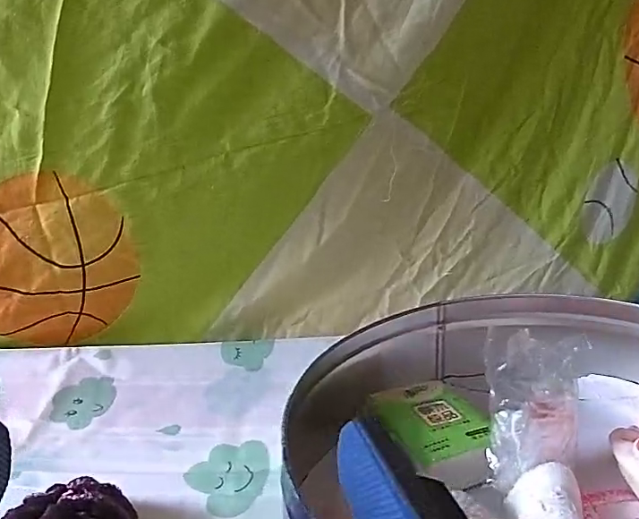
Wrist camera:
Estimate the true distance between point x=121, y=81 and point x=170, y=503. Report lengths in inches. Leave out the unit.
10.2
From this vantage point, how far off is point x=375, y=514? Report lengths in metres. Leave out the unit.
0.100
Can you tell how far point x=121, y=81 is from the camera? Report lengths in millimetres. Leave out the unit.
330
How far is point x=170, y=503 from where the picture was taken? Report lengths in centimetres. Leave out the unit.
25.2
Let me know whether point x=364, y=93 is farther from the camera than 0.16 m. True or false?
True
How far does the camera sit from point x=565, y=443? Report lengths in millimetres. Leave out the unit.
226
